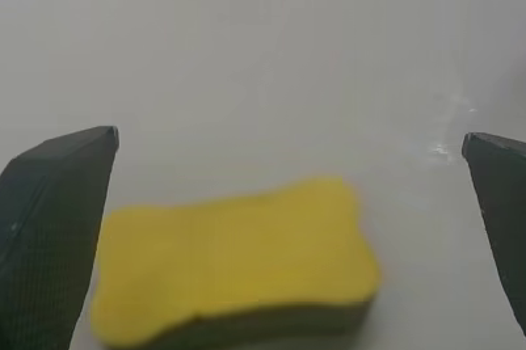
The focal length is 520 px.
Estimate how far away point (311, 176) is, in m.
0.15
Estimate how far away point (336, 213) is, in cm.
13.3
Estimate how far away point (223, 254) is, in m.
0.13
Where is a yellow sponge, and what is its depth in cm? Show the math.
Pixel: (234, 264)
Edge pixels: (217, 200), (244, 341)
Apparent size = √((244 − 217)² + (341 − 200)²) = 144 px
Actual size ≈ 3.5 cm
Distance = focal length × actual size / apparent size = 520 × 3.5 / 144 = 12.6 cm
